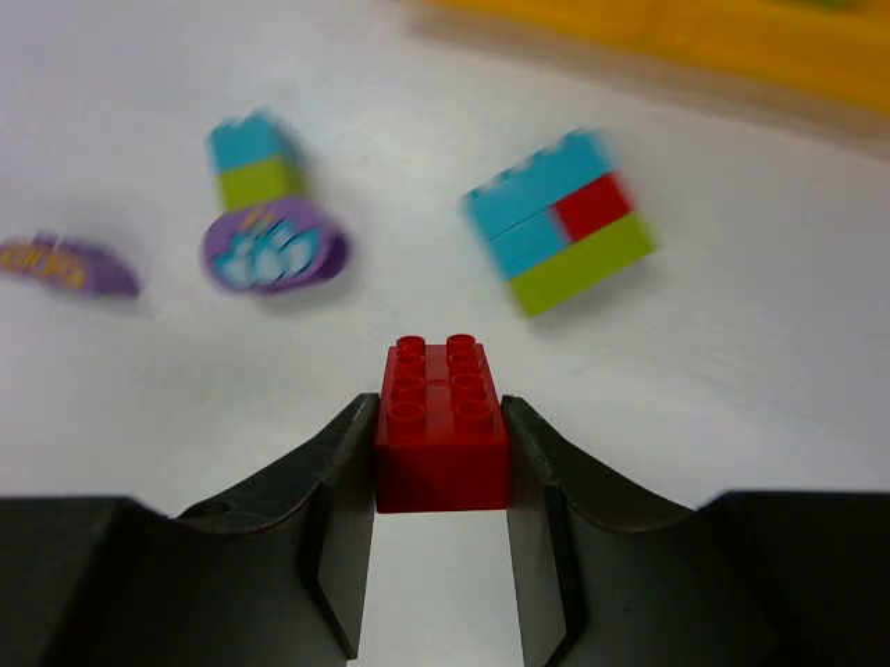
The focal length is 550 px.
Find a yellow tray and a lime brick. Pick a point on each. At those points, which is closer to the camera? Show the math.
Yellow tray: at (804, 45), depth ≈ 20.6 cm
Lime brick: at (619, 243), depth ≈ 22.9 cm
Comparison: 20.6 < 22.9
Closer to the camera: yellow tray
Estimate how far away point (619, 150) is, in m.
0.256
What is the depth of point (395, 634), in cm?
28.2
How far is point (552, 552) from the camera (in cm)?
7.4
